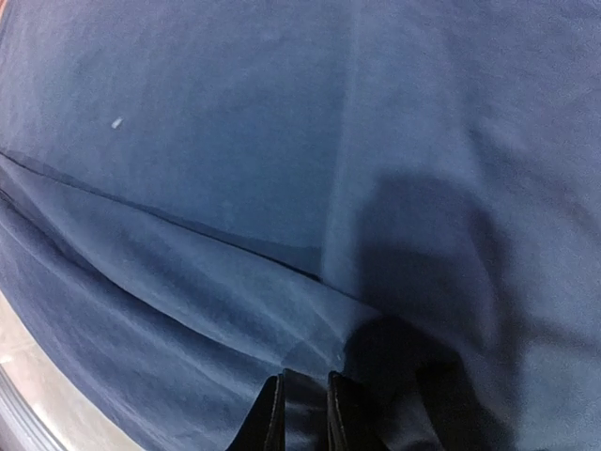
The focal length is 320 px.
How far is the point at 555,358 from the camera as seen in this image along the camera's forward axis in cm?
7.1

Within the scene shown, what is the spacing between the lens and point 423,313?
88 mm

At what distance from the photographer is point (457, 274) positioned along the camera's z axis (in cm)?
8.5

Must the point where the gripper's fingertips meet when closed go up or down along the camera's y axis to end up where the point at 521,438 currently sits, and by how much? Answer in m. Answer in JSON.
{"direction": "down", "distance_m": 0.022}

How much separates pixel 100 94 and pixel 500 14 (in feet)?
0.57

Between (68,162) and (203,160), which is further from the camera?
(68,162)

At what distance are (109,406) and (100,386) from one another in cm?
1.3

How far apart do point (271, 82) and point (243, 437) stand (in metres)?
0.10

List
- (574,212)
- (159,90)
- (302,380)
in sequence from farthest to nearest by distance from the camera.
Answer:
1. (159,90)
2. (302,380)
3. (574,212)

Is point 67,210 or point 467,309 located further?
point 67,210

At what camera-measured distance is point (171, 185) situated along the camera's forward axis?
0.384ft

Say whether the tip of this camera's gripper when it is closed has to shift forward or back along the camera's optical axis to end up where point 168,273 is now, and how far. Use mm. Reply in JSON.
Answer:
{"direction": "forward", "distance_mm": 23}

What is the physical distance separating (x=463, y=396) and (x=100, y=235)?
0.532 ft

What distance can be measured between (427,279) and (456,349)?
0.02m

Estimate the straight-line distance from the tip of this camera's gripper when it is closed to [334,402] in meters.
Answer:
0.02

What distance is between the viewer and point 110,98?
12.7cm

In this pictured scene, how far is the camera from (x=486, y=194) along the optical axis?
8.1 centimetres

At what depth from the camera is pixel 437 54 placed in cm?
8.5

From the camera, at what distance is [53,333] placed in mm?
159

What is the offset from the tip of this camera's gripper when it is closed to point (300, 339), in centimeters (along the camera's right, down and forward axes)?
(-0.2, -1.6, 0.6)

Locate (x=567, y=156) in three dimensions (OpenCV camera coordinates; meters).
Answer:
(0.081, -0.021, 0.073)

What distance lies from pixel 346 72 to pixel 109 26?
0.14 meters

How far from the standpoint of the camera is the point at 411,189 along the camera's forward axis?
8.9 cm

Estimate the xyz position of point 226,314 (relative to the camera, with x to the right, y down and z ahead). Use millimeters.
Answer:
(-26, 32, 108)

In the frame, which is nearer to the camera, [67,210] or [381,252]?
[381,252]

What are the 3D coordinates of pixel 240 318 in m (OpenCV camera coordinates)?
(-0.021, 0.033, 0.106)

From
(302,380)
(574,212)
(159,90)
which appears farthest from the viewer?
(159,90)
